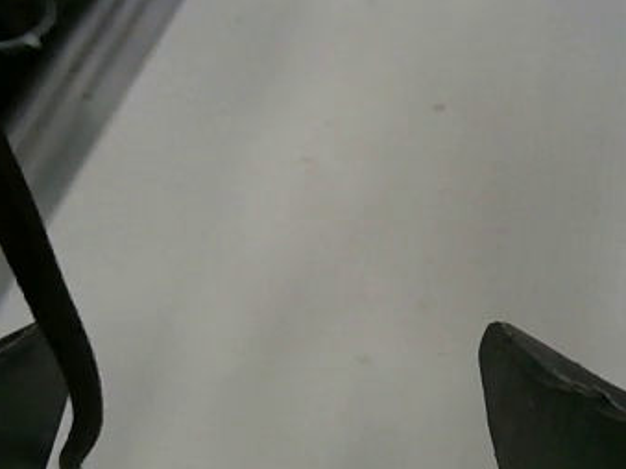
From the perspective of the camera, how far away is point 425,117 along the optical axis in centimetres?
50.5

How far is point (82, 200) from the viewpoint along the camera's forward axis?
0.449 m

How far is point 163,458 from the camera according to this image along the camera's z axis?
0.360m

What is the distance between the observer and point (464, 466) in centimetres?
36.7

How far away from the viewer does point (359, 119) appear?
19.70 inches

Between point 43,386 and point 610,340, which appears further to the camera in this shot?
point 610,340

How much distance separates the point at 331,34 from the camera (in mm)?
548

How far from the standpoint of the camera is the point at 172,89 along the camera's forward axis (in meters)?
0.507

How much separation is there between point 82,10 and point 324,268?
283 millimetres

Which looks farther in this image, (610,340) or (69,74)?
(69,74)

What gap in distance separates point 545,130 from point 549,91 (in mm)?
39

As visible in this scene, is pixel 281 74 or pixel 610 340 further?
pixel 281 74

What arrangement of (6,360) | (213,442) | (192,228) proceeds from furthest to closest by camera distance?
1. (192,228)
2. (213,442)
3. (6,360)

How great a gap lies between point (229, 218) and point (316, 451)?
15.4 centimetres

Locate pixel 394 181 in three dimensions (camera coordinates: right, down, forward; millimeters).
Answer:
(52, -34, 470)

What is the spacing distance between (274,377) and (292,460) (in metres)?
0.046

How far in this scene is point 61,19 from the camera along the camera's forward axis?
53.5cm

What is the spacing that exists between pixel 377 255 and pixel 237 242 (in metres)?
0.085

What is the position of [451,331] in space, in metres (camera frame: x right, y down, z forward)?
(0.079, 0.055, 0.410)

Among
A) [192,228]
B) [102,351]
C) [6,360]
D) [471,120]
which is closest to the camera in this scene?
[6,360]

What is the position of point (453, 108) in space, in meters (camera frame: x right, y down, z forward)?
(0.098, -0.088, 0.511)

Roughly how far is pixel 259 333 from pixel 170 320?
5.0cm

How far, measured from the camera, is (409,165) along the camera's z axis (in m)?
0.479
